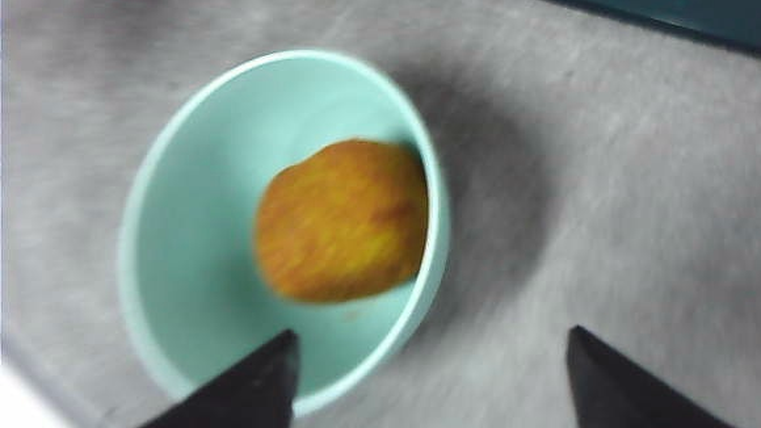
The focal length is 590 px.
Work out how far the gripper fingertips are from the bowl at <197, 208>. No need to be exact.
Answer: roughly 6 inches
